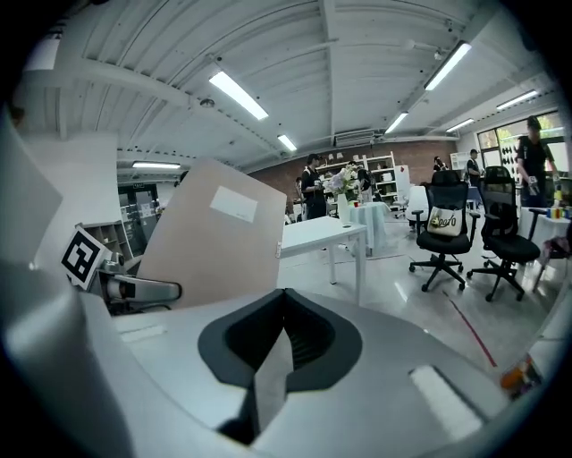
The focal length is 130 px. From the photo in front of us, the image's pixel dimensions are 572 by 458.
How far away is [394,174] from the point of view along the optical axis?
3.63 metres

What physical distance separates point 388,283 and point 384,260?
50.6cm

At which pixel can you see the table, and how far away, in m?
[322,234], 0.794 m

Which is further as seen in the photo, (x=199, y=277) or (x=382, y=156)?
(x=382, y=156)

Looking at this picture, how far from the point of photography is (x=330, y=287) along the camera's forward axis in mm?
1380

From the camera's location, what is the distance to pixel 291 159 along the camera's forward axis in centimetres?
522.3

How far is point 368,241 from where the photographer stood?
1688 millimetres

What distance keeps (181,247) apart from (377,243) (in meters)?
2.05

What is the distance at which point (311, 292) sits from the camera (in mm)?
1379

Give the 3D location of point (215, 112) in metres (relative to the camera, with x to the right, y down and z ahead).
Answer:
(-1.276, -2.048, 1.856)

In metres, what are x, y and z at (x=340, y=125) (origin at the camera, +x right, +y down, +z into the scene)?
(1.564, -2.914, 3.276)

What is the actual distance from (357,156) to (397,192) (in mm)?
1820

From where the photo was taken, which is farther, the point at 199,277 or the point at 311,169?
the point at 311,169

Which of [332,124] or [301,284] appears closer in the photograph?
[301,284]

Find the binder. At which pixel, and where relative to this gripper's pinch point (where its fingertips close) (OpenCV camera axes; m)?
(210, 237), offset (-0.130, -0.031, 0.119)

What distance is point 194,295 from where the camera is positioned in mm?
176

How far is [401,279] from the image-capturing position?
113.4 centimetres

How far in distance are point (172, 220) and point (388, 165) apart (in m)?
5.62

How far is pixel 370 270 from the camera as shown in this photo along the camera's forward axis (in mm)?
1471
